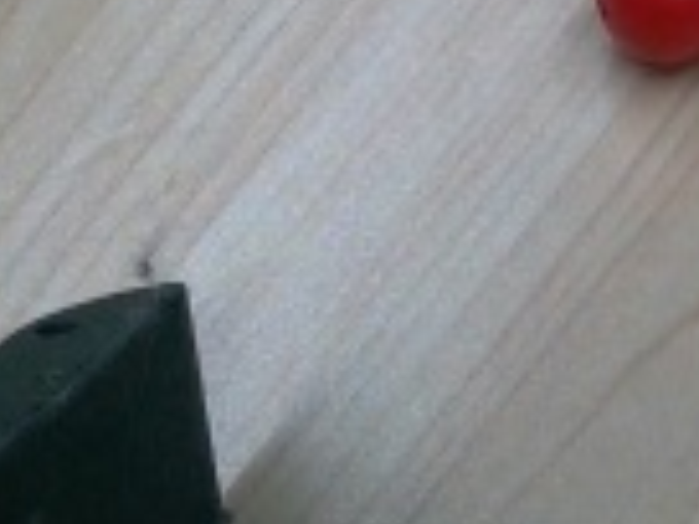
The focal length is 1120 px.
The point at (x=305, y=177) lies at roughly 11.7 cm from the camera.
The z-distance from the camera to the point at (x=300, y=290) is 11.1 cm.
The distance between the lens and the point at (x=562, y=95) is 11.6 cm.
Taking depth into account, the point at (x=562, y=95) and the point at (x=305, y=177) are 2.7 cm apart.
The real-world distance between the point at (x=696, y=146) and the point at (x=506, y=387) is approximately 3.2 cm.
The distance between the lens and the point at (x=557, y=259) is 10.7 cm.
